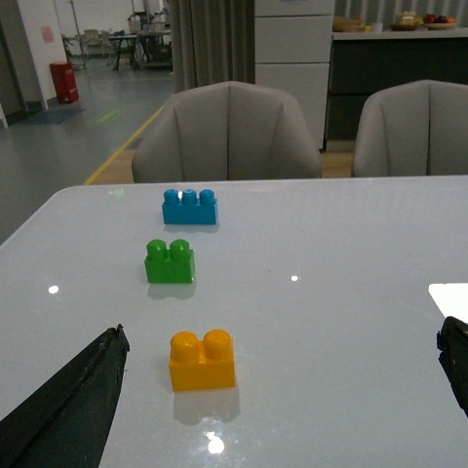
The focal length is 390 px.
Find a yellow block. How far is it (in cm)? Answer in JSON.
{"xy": [203, 360], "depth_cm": 37.4}
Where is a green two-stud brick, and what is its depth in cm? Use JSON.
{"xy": [170, 263], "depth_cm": 53.4}
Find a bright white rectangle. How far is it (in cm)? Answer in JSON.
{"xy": [465, 302], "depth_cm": 49.2}
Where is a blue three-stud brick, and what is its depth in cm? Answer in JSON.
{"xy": [188, 206], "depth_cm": 69.3}
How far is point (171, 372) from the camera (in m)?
0.378
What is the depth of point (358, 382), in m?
0.395
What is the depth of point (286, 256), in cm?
60.8
